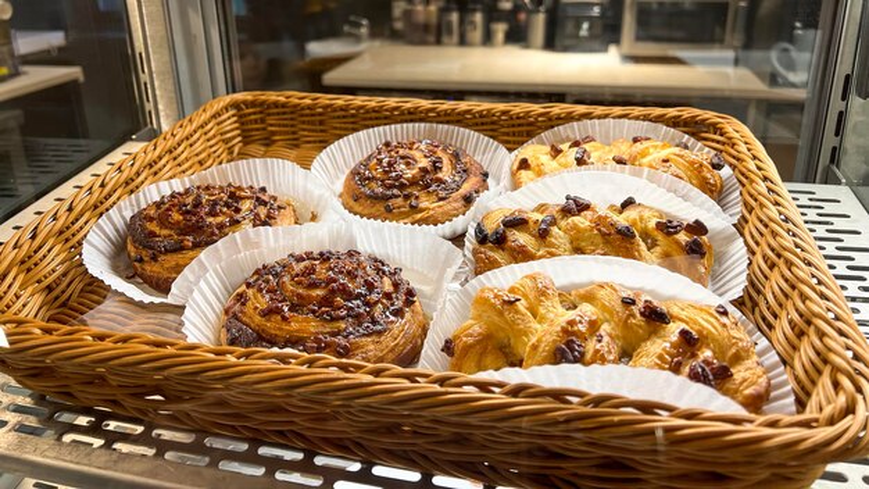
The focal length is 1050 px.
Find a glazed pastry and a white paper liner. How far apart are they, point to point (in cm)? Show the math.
Glazed pastry: at (608, 336), depth ≈ 40.2 cm
White paper liner: at (594, 275), depth ≈ 44.1 cm
Offset across the image ≈ 2.2 cm
Depth offset = 44.1 - 40.2 = 3.9 cm
Total distance = √(offset across the image² + depth offset²) = √(2.2² + 3.9²) = 4.5 cm
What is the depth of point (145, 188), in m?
0.541
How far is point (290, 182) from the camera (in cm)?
57.5
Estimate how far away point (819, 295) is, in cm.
40.9
